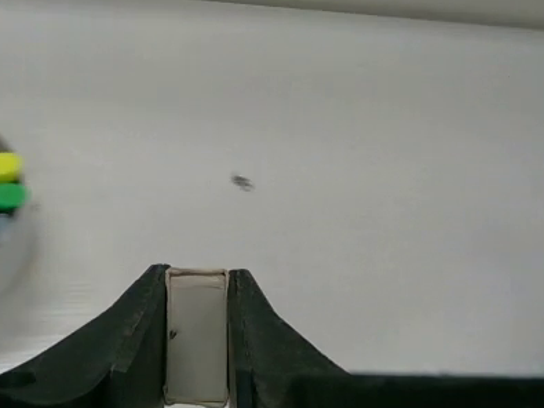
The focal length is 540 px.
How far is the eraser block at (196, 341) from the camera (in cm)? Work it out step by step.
Physical size ≈ 3.1 cm
Endpoints: (196, 270), (196, 404)
Size in the image = 404 − 270 = 134 px
Depth = focal length × physical size ÷ size in the image = 540 × 3.1 ÷ 134 = 12.5 cm
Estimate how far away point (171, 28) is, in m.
0.618
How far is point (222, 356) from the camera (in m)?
0.124
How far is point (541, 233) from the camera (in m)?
0.579
